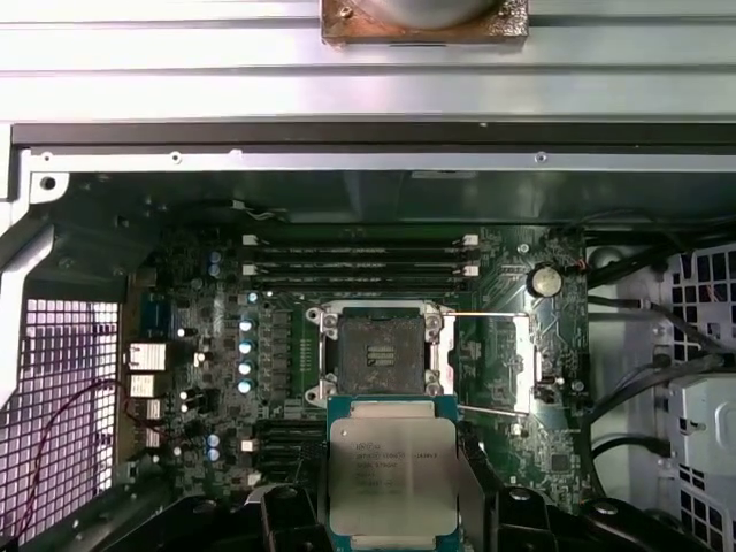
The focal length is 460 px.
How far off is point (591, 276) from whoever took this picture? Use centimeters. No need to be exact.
about 33 centimeters
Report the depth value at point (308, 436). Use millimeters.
about 307 millimeters
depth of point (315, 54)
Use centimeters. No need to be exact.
about 35 centimeters
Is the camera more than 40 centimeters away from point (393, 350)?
no
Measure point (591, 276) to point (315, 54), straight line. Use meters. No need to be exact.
about 0.26 meters
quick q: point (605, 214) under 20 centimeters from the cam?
no
